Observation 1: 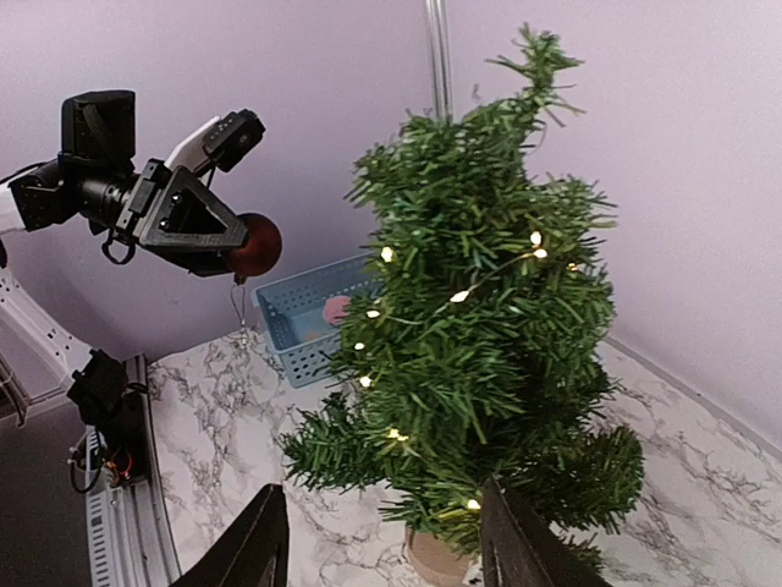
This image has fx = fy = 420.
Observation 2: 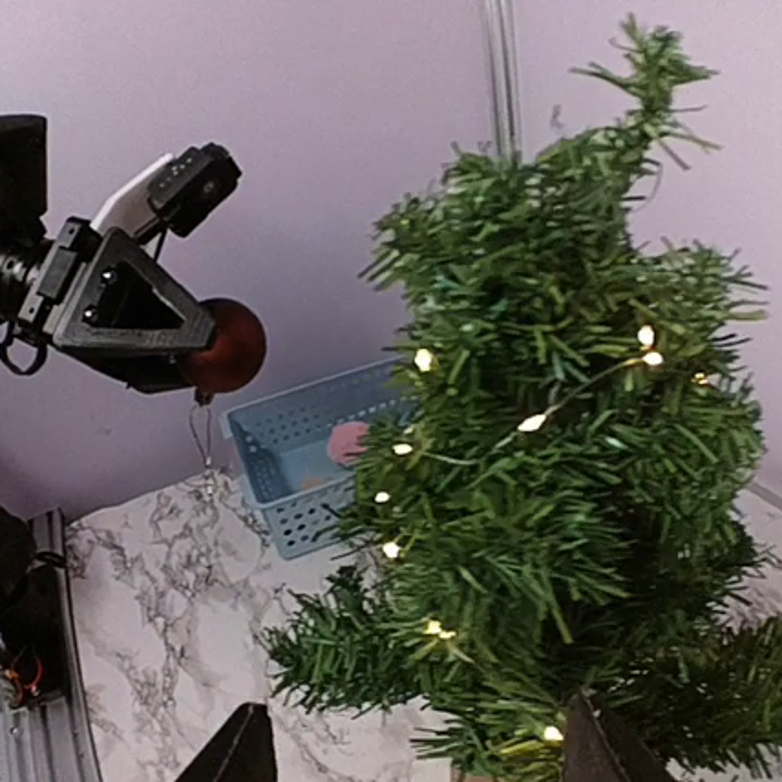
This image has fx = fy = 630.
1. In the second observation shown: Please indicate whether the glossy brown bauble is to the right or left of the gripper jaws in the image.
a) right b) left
b) left
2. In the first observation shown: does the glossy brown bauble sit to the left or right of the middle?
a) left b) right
a) left
